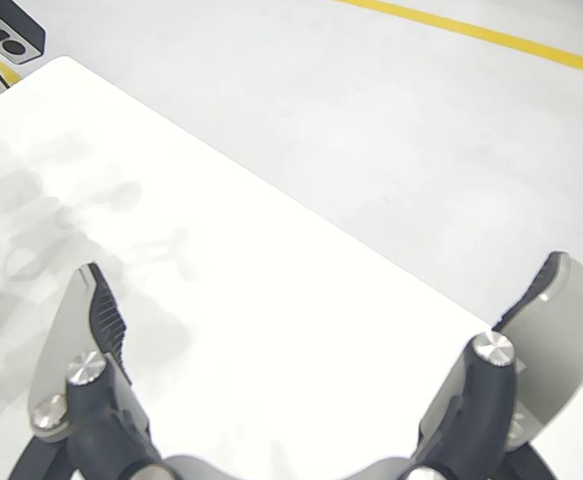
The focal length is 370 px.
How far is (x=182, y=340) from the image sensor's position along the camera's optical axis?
14.93 inches

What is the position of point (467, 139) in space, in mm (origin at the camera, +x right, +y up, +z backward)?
(613, 357, -1247)

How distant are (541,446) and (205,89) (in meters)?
1.652

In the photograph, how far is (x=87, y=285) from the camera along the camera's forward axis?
10.4 cm

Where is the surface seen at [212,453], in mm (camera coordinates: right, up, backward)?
(-68, -183, -320)

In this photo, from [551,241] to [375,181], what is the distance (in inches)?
21.64

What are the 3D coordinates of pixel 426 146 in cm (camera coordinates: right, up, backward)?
(46.9, 33.2, -125.6)

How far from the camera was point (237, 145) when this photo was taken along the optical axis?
139.7cm

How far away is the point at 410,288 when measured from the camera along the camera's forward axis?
0.362 metres

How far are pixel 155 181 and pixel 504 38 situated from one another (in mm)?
1734

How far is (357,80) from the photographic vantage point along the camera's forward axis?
1504 millimetres

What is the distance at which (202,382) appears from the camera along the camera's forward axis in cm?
35.4

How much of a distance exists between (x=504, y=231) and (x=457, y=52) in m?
0.931

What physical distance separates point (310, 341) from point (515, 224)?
3.129 feet

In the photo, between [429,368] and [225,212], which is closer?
[429,368]

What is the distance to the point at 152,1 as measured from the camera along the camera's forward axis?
2.090 m

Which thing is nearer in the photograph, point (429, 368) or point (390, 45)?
point (429, 368)

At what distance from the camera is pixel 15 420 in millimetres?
366

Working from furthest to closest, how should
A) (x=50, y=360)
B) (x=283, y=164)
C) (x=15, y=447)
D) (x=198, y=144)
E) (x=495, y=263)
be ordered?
(x=283, y=164) → (x=495, y=263) → (x=198, y=144) → (x=15, y=447) → (x=50, y=360)

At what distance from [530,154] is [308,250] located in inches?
44.47

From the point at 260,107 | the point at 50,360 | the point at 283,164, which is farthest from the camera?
the point at 260,107

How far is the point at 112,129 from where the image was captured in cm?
56.2

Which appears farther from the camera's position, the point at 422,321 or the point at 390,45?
the point at 390,45
